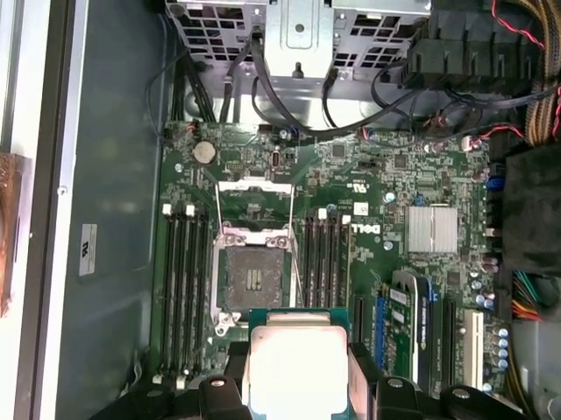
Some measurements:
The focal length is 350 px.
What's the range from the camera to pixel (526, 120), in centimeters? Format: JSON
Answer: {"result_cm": 29}
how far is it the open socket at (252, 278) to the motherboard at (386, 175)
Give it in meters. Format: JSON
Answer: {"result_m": 0.15}
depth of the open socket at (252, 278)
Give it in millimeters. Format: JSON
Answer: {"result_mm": 313}
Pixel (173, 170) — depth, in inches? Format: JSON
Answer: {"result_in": 13}
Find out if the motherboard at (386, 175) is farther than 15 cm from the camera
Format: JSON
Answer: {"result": true}
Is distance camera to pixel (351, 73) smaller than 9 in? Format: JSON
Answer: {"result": false}
